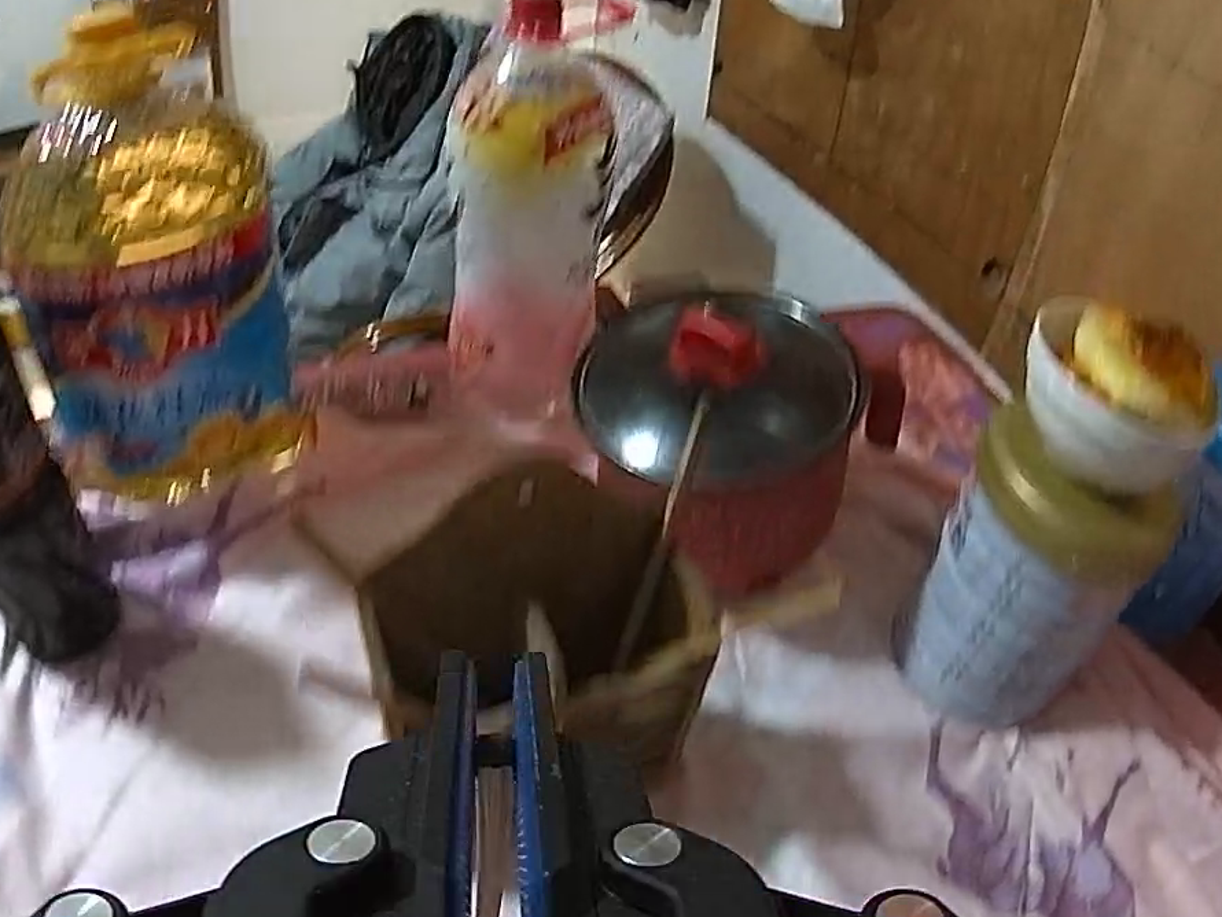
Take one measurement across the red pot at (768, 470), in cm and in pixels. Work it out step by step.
Actual size ≈ 17.8 cm
Edges: (621, 317), (835, 514)
Apparent size = √((835 - 621)² + (514 - 317)²) = 291 px
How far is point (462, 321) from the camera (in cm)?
56.6
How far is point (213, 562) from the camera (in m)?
0.523
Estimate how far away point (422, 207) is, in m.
1.026
